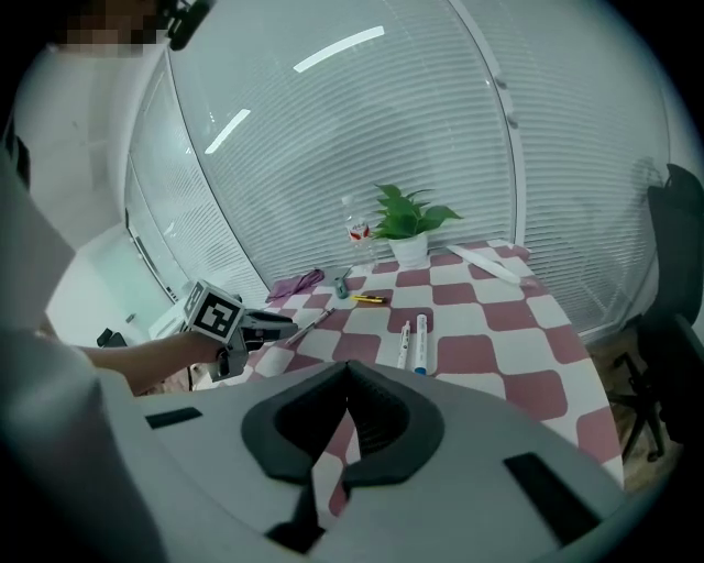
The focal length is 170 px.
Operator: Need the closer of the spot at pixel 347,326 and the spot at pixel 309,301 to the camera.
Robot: The spot at pixel 347,326.
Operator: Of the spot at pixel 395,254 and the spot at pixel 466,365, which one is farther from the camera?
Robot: The spot at pixel 395,254.
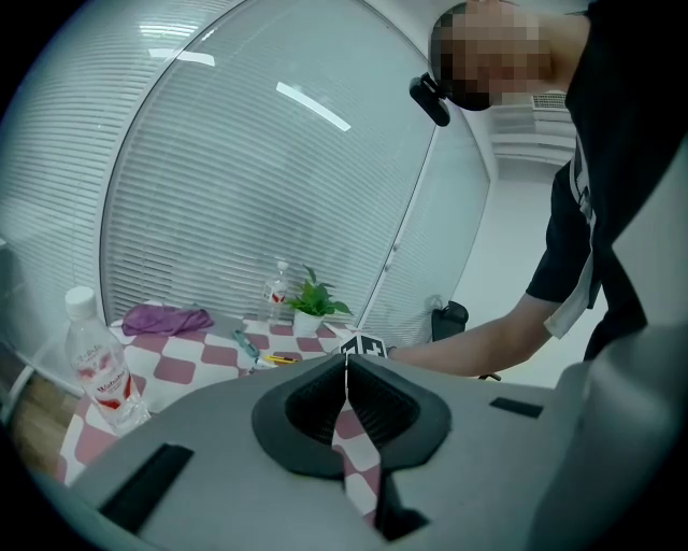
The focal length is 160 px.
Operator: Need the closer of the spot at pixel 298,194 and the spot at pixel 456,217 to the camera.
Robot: The spot at pixel 298,194.
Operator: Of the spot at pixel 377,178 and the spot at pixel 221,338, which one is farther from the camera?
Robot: The spot at pixel 377,178.
